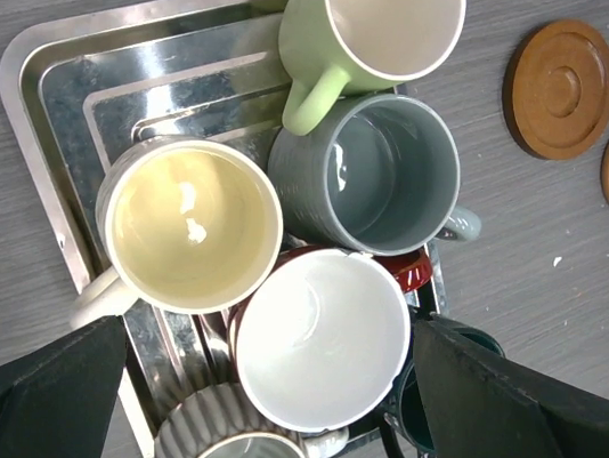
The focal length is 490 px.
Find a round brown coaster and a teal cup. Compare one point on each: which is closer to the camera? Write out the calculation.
Round brown coaster: pixel (559, 80), depth: about 40.3 cm
Teal cup: pixel (365, 177), depth: about 36.4 cm
Comparison: 36.4 < 40.3
Closer: teal cup
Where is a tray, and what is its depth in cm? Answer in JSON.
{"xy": [120, 75], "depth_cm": 30.5}
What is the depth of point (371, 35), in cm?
30.2
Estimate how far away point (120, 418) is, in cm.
34.5
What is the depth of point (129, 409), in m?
0.344
